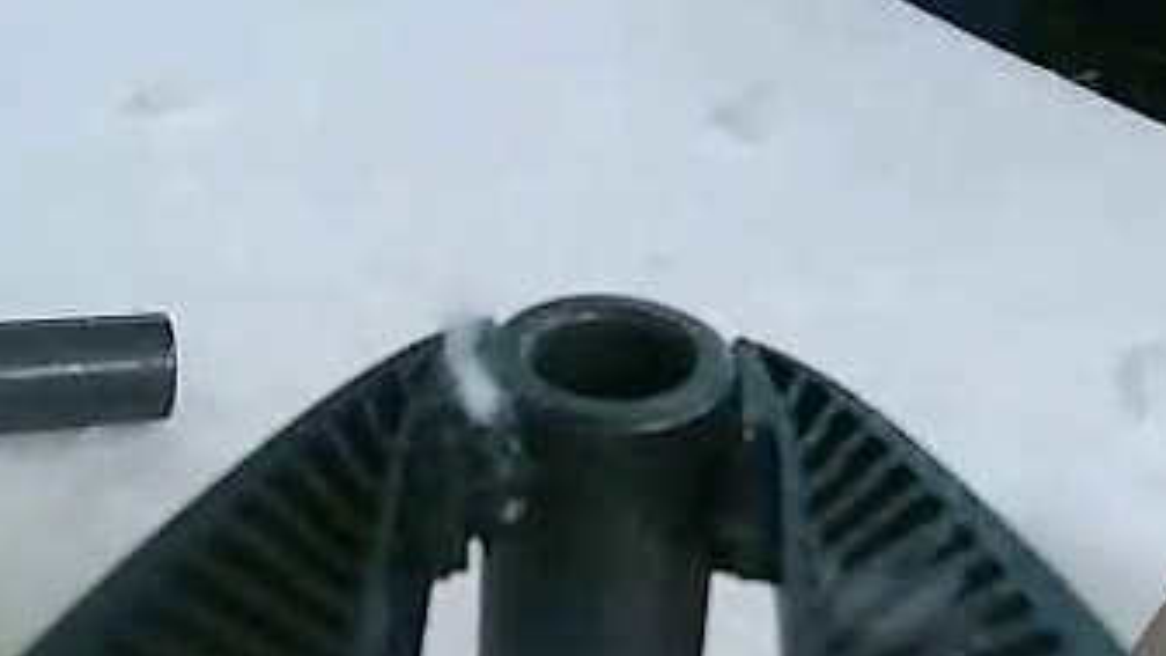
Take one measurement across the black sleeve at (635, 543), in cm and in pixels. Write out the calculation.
True size ≈ 2.0 cm
Edges: (484, 543), (730, 543)
Size in the image = 730 - 484 = 246 px
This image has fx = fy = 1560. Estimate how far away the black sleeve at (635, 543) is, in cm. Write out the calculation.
Depth = focal length * true size / size in the image = 1560 * 2.0 / 246 = 12.7 cm
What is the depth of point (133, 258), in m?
0.329
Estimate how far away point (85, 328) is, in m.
0.287
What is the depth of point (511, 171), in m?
0.387
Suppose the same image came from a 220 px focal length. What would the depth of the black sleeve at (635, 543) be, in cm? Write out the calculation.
Depth = focal length * true size / size in the image = 220 * 2.0 / 246 = 1.8 cm
